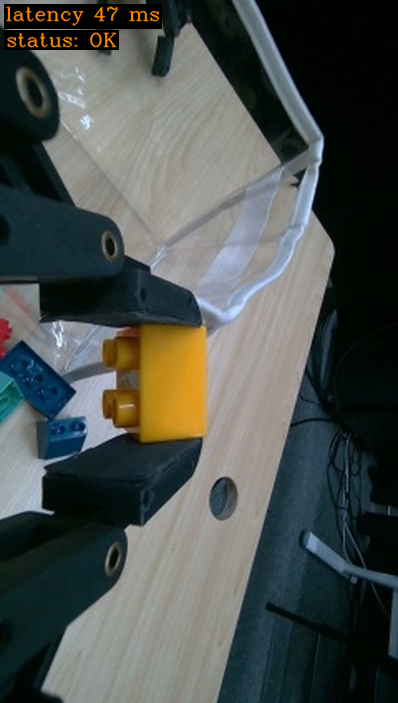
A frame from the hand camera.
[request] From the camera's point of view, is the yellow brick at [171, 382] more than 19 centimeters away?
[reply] No.
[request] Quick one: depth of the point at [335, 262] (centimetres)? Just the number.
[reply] 181.3
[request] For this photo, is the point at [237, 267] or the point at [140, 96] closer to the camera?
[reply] point at [237, 267]
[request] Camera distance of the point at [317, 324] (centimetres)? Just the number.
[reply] 183.9
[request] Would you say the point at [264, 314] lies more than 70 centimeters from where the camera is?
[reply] No.
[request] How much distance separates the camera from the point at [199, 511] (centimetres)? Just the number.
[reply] 40.4
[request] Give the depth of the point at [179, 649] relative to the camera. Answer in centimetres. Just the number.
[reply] 36.2
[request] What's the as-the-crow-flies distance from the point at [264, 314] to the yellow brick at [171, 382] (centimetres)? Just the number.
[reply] 45.6
